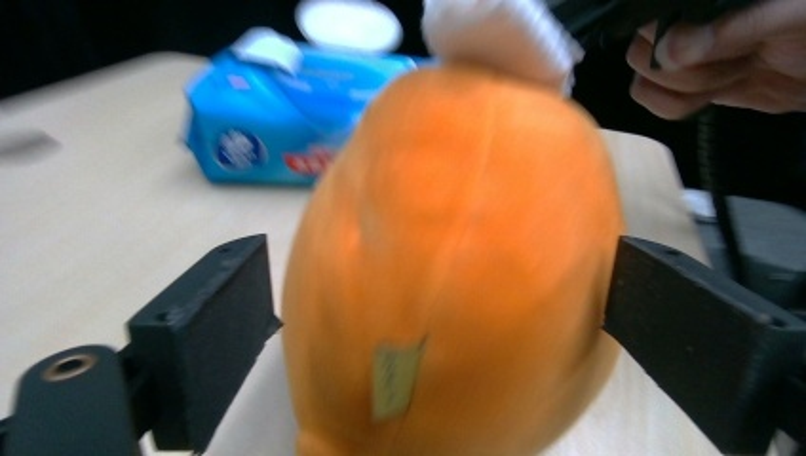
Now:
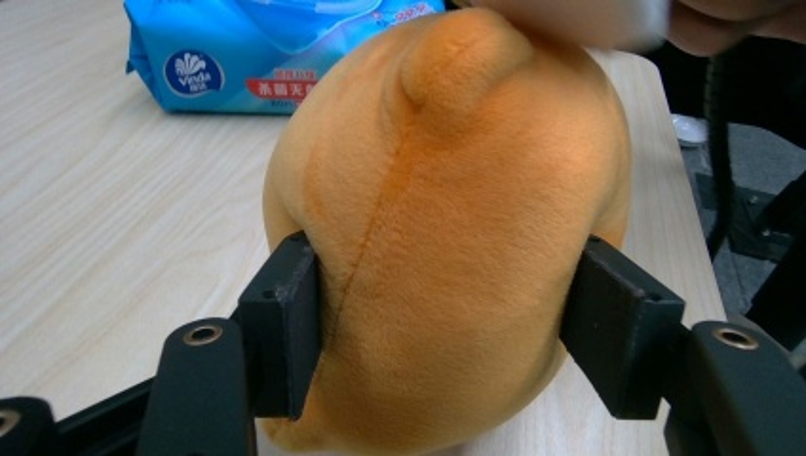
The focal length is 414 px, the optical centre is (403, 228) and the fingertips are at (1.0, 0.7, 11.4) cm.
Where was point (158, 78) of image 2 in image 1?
[208, 155]
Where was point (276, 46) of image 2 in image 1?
[313, 127]
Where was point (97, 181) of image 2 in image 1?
[146, 246]
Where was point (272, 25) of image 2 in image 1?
[311, 110]
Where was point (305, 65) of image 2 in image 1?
[337, 143]
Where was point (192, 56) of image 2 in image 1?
[240, 135]
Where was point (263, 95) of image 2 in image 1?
[298, 169]
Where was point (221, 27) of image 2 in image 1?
[267, 111]
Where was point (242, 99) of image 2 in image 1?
[280, 172]
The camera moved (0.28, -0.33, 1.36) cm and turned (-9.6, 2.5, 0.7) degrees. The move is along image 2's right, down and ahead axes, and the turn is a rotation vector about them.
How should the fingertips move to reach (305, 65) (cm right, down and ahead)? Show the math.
In image 1: (337, 143)
Lens distortion: small
Corrected for the turn = (337, 143) rotated by (9.6, -2.5, -0.7) degrees = (313, 67)
Shift in x = 313 − 305 = 8 px, too small to triangulate
Depth ≈ 24.8 cm
Right of the camera = (x − centre x) × depth ÷ focal length = (305 − 403) × 24.8 ÷ 414 = -5.9 cm
Down from the camera = (y − centre y) × depth ÷ focal length = (65 − 228) × 24.8 ÷ 414 = -9.8 cm
From the fingertips = (right, down, depth) − fingertips = (-5.9, -9.8, 24.8) − (1.0, 0.7, 11.4) = (-6.9, -10.5, 13.4) cm
Between the fingers? no
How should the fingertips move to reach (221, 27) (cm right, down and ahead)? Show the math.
In image 1: (267, 111)
Lens distortion: small
Corrected for the turn = (267, 111) rotated by (9.6, -2.5, -0.7) degrees = (235, 31)
Shift in x = 235 − 221 = 14 px
Pixels from centre = 235 − 403 = -168 px
Depth = (focal length × move right − pixels from centre × move ahead) ÷ shift = (414 × 0.28 − (-168) × 1.36) ÷ 14 = (115.92 − (-228.48)) ÷ 14 = 344.4 ÷ 14 = 24.6 cm
Right of the camera ≈ -10.9 cm
Down from the camera ≈ -12.1 cm
From the fingertips = (right, down, depth) − fingertips = (-10.9, -12.1, 24.6) − (1.0, 0.7, 11.4) = (-11.9, -12.8, 13.2) cm
Between the fingers? no
